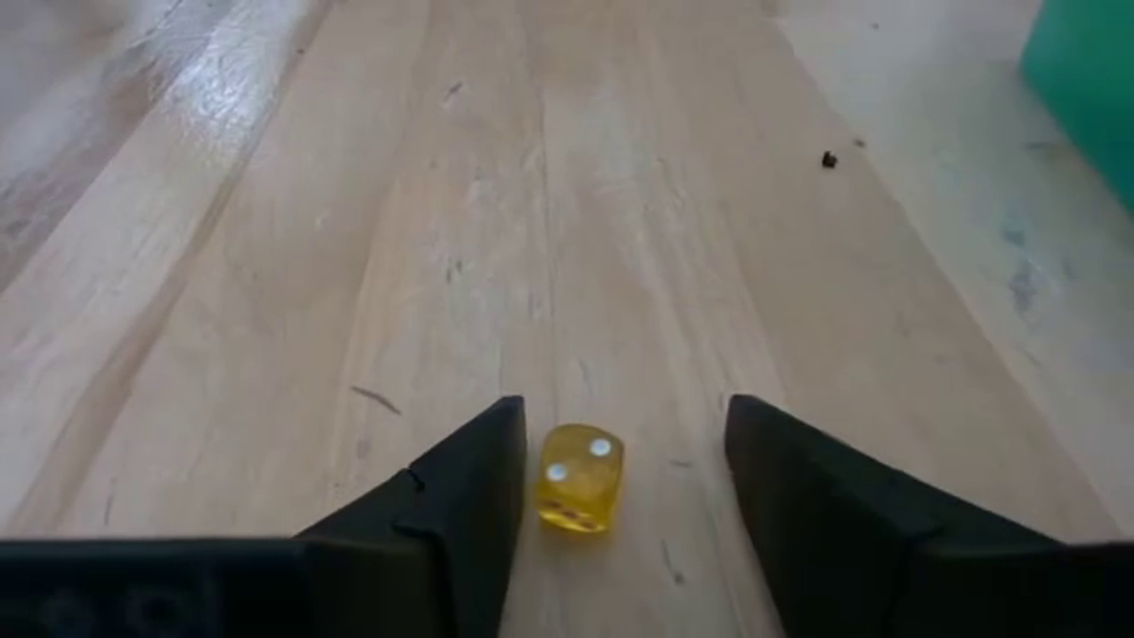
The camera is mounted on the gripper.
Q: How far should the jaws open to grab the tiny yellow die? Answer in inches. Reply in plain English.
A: Probably around 0.5 inches.
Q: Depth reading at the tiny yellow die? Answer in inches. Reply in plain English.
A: It's about 3.8 inches away.
